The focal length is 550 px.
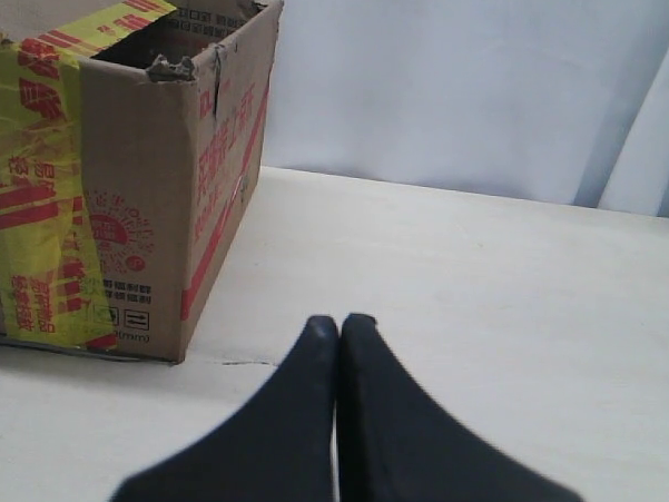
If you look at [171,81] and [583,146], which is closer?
[171,81]

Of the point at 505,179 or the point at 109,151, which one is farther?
the point at 505,179

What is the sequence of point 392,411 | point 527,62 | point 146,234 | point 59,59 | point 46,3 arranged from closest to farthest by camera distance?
point 392,411 → point 59,59 → point 146,234 → point 46,3 → point 527,62

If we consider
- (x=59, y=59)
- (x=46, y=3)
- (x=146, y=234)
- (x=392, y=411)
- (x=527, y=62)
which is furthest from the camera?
(x=527, y=62)

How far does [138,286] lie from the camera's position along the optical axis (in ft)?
1.159

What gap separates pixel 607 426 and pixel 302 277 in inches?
10.18

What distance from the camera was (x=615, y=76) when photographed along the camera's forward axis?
620mm

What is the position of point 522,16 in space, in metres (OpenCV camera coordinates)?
(0.204, -0.255, 0.592)

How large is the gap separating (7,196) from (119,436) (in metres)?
0.156

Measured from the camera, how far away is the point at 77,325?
371 millimetres

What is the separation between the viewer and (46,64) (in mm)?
272

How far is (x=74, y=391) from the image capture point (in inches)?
14.08

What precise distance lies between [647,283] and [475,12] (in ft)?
1.091

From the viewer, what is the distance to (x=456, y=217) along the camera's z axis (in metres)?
0.631

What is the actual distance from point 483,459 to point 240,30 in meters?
0.369

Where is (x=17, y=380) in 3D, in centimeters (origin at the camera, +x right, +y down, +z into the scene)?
(-20.5, 8.3, 35.9)

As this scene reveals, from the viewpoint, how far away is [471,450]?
0.069 metres

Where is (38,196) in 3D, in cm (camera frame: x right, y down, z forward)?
(-17.1, -3.2, 31.6)

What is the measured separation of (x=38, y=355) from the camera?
14.91 inches

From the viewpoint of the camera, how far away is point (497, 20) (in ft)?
1.954

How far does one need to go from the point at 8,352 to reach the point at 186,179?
18.9cm

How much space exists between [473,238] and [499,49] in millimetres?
216

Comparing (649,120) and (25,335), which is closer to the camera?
(25,335)
